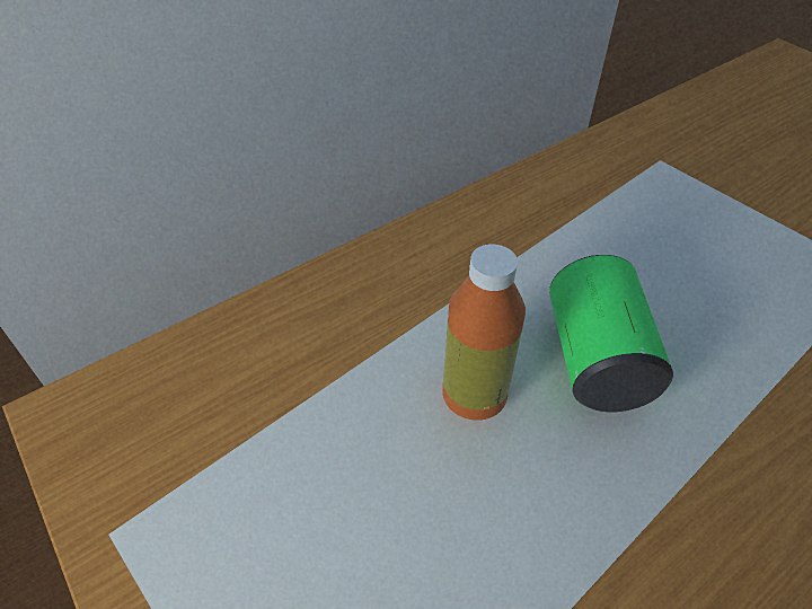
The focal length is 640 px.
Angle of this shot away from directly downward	42°
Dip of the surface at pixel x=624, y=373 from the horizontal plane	90°
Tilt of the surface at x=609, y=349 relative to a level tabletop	25°
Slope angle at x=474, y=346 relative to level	90°
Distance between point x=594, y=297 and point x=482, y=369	4 inches
